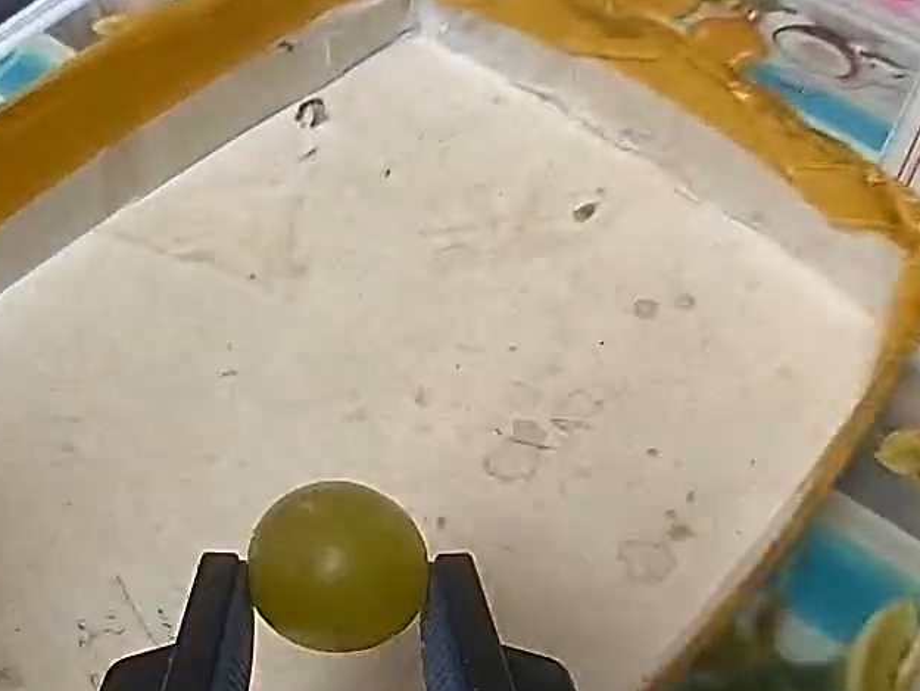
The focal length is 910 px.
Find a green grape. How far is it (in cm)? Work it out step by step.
Position in the image: (336, 556)
Endpoints: (249, 566), (427, 566)
Size in the image = 427 − 249 = 178 px
Physical size ≈ 2.3 cm
Depth = focal length × physical size ÷ size in the image = 910 × 2.3 ÷ 178 = 11.8 cm
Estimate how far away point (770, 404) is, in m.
0.19
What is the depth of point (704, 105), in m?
0.21
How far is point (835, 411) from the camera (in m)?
0.18
